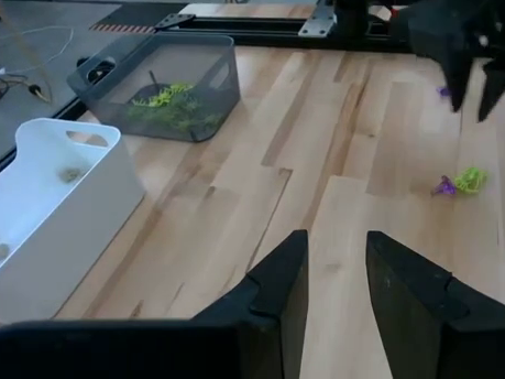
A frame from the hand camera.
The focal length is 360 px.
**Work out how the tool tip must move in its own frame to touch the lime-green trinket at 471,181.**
Right: 16.0 centimetres / down: 6.7 centimetres / forward: 25.1 centimetres

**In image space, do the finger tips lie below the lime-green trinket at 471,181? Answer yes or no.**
Yes

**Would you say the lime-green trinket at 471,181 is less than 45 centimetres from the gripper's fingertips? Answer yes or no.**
Yes

